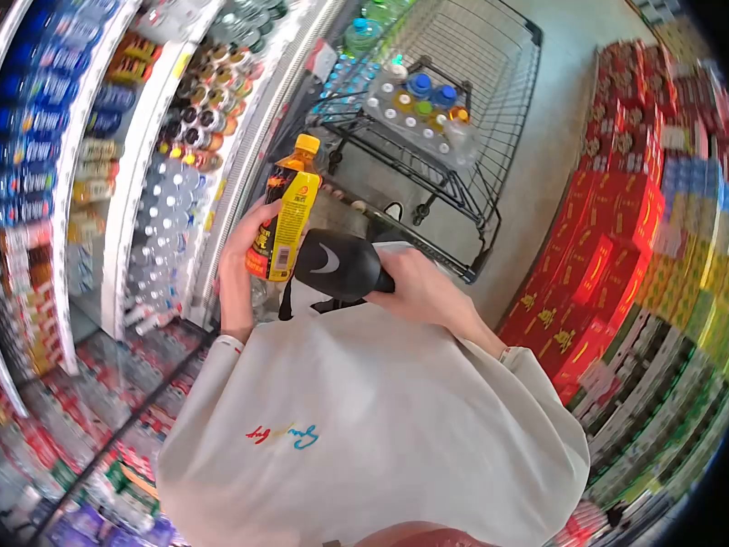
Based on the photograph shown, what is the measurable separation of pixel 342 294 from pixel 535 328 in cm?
131.8

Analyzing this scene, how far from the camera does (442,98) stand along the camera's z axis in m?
0.714

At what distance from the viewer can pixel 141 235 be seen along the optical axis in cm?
85.4

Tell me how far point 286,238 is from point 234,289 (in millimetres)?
119

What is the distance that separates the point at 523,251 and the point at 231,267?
1562mm

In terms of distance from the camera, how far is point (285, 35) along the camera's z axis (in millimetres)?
782

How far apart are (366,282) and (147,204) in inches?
41.45

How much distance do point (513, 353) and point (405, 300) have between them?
19.6cm

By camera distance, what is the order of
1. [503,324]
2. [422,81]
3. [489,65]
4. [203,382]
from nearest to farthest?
[203,382]
[422,81]
[489,65]
[503,324]

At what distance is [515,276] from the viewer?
1.482m

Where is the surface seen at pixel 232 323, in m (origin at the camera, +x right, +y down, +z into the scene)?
(-0.197, 0.078, 0.383)

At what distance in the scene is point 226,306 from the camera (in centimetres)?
37.8

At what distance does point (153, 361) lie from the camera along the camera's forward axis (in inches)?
42.53

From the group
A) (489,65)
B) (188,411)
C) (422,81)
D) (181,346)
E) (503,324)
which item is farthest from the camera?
(503,324)

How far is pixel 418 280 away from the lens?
29.9cm

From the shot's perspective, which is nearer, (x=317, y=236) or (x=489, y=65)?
(x=317, y=236)

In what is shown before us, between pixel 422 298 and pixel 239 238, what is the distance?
24.6 centimetres

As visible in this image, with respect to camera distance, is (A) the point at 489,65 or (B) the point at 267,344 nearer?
(B) the point at 267,344

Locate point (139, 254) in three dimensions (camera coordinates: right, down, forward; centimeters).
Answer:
(-92.1, -6.6, 87.6)

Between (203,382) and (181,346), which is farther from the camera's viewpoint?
(181,346)

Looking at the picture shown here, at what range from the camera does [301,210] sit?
1.111 ft

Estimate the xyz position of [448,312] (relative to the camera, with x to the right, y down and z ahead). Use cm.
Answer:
(9.5, 4.4, 30.6)

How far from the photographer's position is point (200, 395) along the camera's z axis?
0.859ft
